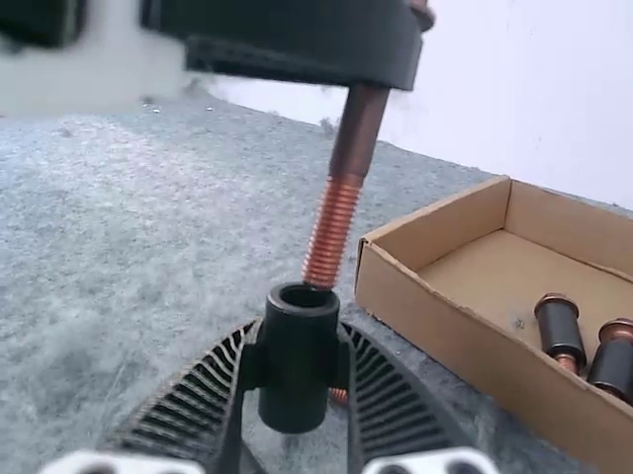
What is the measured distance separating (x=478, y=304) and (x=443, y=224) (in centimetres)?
5.3

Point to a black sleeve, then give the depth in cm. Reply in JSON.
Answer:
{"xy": [295, 381], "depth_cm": 10.8}

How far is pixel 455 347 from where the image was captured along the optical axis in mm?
199

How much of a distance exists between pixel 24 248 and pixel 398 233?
22.9cm

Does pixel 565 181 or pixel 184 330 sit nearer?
pixel 184 330

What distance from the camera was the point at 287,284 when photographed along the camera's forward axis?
0.371ft

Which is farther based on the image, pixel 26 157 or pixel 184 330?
pixel 26 157

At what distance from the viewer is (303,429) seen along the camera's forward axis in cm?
11.3

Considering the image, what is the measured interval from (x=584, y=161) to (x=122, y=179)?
0.406 meters

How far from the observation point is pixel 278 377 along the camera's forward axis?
109 millimetres

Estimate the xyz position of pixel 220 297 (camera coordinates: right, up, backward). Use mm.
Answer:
(-58, -33, -244)

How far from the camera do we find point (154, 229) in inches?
11.96

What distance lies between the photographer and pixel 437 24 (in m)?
0.433

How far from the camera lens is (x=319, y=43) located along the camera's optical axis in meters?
0.061

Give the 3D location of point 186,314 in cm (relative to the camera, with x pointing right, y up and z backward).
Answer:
(-7.2, -4.0, -23.0)

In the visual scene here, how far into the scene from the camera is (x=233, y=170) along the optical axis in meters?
0.408

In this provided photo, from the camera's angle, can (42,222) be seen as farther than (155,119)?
No

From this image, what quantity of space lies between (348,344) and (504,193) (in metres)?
0.251
